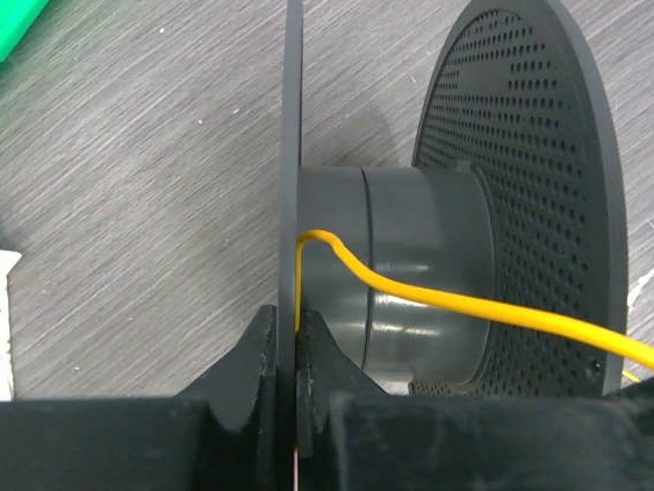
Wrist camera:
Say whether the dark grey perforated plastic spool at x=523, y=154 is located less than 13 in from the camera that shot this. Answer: Yes.
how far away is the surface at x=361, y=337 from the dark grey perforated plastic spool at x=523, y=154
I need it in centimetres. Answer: 7.2 cm.
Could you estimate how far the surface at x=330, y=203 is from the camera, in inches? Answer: 6.4 in.
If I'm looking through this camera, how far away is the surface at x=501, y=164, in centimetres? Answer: 15.9 cm.
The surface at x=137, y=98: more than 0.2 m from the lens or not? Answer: Yes.
